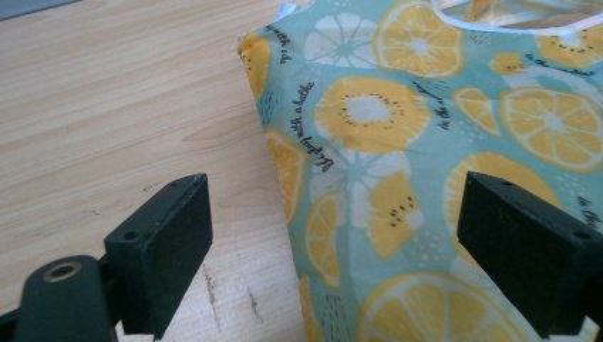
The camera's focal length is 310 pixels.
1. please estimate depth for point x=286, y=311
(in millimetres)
I'd estimate 167 millimetres.
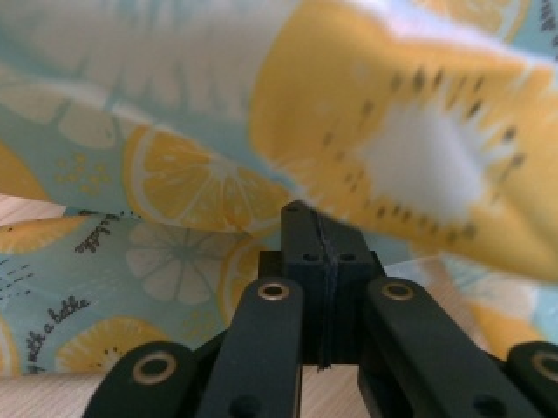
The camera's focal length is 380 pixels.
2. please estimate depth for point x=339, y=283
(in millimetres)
I'd estimate 79 millimetres.
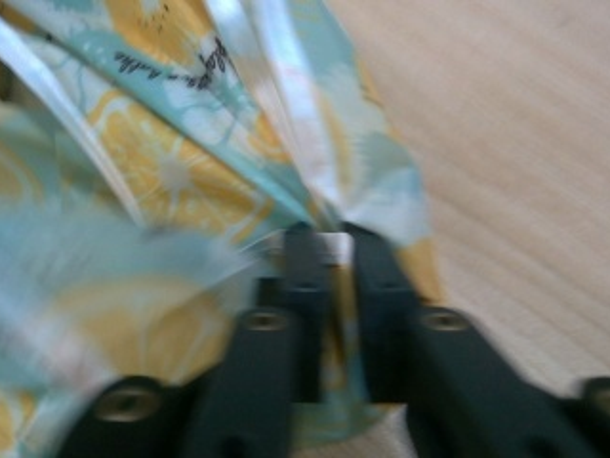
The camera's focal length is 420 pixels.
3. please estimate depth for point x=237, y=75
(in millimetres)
I'd estimate 134 millimetres.
